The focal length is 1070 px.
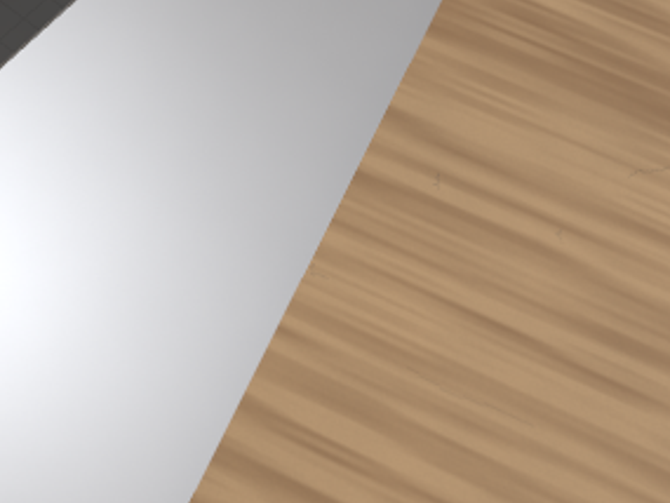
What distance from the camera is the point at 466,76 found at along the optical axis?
0.851ft

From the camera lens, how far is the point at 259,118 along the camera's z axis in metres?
0.250

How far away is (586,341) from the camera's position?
0.767ft

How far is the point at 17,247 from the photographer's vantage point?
0.745ft

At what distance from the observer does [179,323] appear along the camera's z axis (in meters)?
0.225
